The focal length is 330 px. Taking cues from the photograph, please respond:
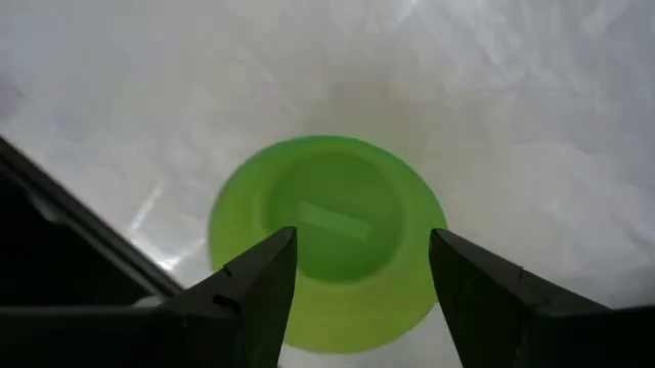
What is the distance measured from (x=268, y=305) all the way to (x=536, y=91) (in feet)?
0.594

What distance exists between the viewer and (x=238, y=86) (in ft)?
0.662

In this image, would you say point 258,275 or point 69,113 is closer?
point 258,275

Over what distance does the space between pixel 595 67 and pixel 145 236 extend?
11.78 inches

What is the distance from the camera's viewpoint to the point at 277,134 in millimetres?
206

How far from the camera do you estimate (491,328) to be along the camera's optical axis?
71 millimetres

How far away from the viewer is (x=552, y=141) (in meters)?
0.184

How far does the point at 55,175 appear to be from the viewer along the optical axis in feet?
0.787

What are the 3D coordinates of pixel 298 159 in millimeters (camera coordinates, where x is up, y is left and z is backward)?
(16, 19, -208)

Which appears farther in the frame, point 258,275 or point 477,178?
point 477,178

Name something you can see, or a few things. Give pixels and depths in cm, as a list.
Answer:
- small bright green bowl (325, 230): 21.7 cm

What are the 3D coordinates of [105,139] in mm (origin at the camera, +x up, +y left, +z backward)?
(32, 153, -226)

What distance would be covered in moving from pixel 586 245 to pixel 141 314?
239 millimetres

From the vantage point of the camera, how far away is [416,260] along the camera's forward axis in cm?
21.2

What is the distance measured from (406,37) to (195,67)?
12.7 cm

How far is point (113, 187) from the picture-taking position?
0.771ft

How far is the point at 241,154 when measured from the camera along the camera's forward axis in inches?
8.39

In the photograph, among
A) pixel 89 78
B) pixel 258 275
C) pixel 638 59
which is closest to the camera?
pixel 258 275
